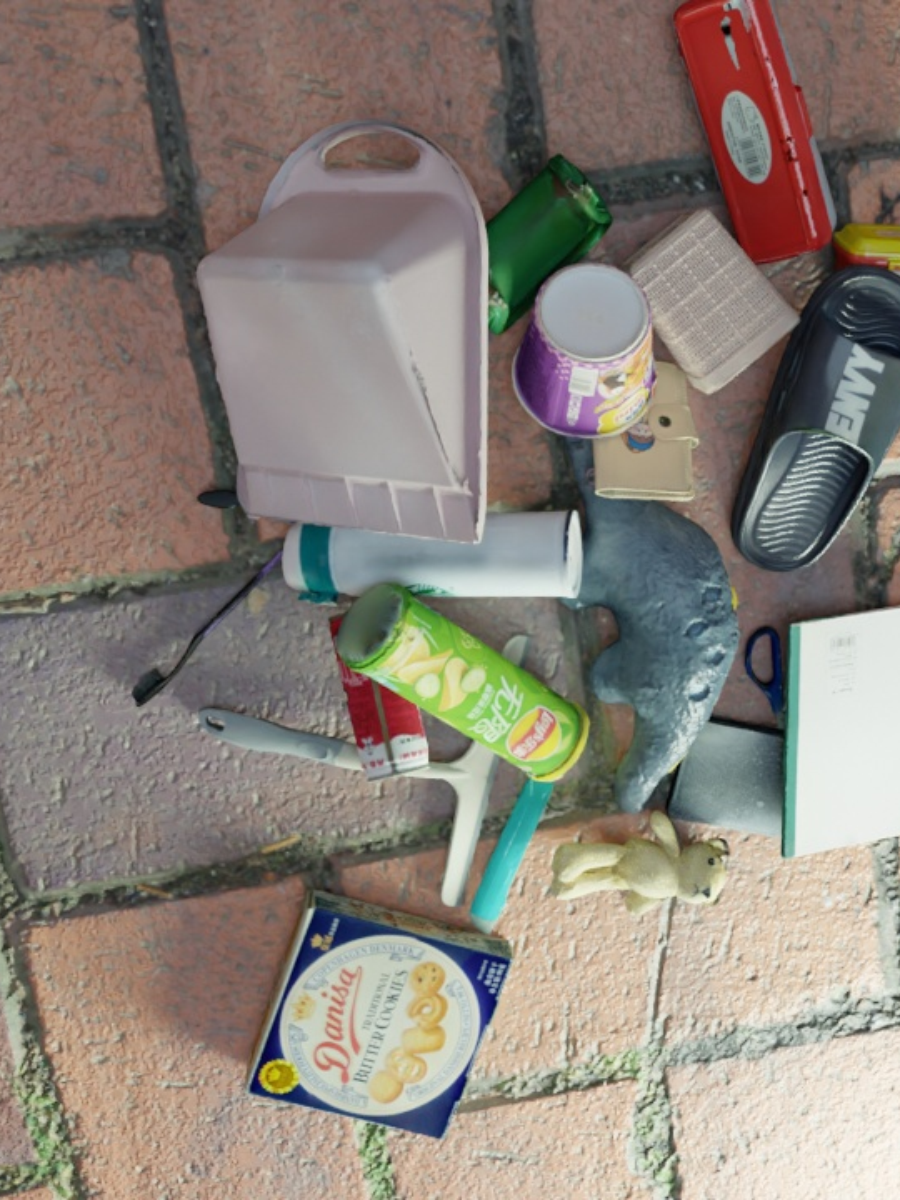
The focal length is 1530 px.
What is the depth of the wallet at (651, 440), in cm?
118.4
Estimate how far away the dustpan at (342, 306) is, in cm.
110.0
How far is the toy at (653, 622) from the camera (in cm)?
122.8
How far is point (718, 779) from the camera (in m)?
1.296
